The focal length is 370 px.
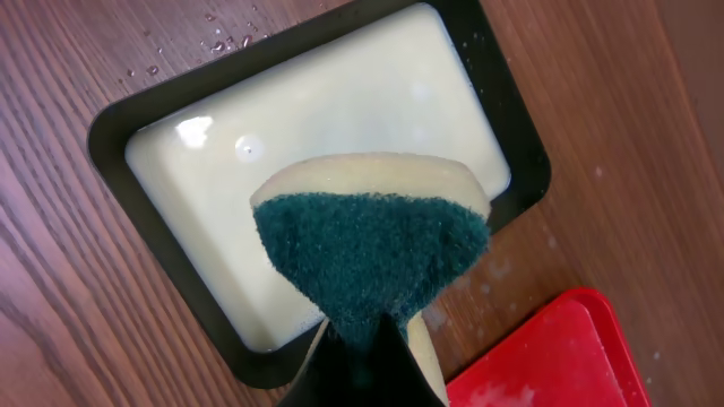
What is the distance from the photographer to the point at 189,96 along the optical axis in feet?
0.745

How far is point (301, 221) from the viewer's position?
6.8cm

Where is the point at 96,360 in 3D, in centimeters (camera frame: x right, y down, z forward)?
(-16.5, 9.6, 22.5)

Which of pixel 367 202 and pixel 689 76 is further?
pixel 689 76

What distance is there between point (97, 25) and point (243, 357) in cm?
22.6

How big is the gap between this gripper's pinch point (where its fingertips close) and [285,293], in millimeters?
172

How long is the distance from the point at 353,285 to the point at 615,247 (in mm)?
387

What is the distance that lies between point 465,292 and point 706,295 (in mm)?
318

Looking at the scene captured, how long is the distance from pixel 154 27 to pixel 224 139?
83mm

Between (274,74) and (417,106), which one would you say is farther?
(417,106)

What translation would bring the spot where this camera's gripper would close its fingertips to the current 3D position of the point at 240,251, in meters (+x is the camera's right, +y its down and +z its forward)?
(-0.081, -0.002, 0.152)

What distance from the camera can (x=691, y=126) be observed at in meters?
0.402

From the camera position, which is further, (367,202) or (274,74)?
(274,74)

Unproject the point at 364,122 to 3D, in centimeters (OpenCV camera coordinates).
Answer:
(0.1, -6.2, 27.6)

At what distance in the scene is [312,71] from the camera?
0.263 metres

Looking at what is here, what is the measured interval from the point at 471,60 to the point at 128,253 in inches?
11.17

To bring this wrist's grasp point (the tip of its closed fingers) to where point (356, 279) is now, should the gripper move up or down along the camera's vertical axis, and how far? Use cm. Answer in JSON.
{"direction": "up", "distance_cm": 1.9}

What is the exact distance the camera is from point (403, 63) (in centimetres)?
28.6

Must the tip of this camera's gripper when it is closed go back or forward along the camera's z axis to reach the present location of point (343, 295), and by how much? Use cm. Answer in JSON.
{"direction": "back", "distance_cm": 2.0}

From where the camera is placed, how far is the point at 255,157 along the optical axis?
0.251 meters

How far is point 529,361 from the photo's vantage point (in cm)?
32.7

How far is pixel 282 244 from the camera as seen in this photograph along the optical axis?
69 millimetres

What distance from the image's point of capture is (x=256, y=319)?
249 mm

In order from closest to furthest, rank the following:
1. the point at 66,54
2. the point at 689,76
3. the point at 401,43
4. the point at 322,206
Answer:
the point at 322,206 → the point at 66,54 → the point at 401,43 → the point at 689,76

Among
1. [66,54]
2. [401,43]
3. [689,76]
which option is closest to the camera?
[66,54]

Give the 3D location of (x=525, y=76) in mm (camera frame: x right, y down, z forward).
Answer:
(147, -116, 330)

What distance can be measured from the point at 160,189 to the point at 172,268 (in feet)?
0.185
